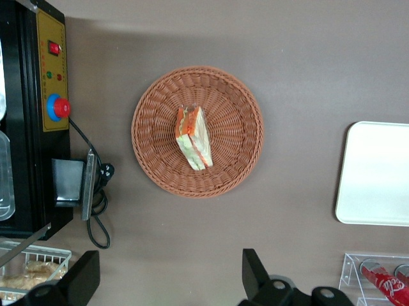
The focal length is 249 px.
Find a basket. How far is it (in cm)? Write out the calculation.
Location: (153, 147)
Edge pixels: (181, 68), (213, 196)
Apparent span = sqrt((213 - 181)^2 + (196 - 68)^2) = 132 px
Real span ≈ 29.3 cm
Distance from the camera = focal length * real span / apparent span = 249 * 29.3 / 132 = 55.3 cm
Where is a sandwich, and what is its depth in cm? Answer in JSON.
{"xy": [193, 138], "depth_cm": 48.1}
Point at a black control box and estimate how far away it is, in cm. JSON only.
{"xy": [38, 121], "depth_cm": 47.2}
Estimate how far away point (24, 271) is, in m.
0.611
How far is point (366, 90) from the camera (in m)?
0.594
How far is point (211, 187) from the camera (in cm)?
58.2
